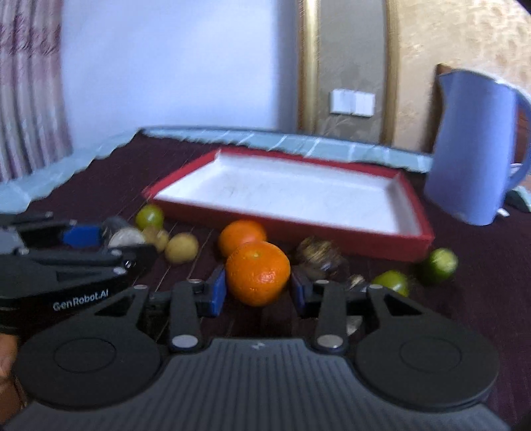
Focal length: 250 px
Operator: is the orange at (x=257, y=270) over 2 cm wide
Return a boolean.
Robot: True
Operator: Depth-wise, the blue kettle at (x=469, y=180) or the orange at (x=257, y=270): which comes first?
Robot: The nearer one is the orange.
